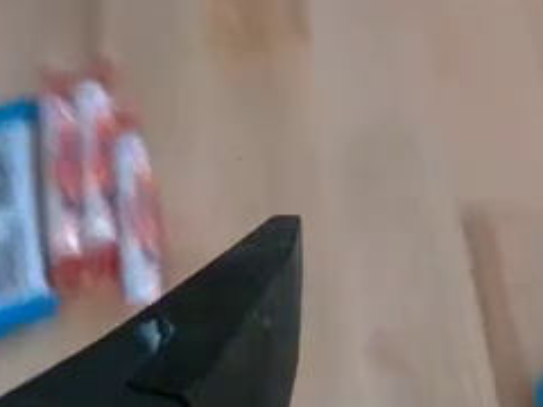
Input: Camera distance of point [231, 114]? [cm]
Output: 28.6 centimeters.
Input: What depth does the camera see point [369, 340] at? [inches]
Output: 9.8 inches.
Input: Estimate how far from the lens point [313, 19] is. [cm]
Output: 29.7 centimeters.
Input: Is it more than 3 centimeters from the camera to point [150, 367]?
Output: Yes.
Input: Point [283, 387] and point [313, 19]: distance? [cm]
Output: 22.6 centimeters.
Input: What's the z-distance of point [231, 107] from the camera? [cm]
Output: 28.7 centimeters.
